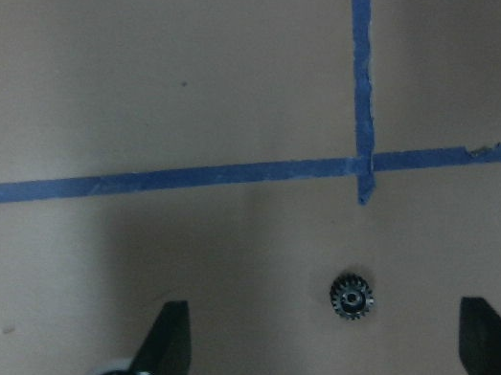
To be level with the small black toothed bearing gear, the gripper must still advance 3 inches.
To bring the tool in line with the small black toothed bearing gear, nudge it right.
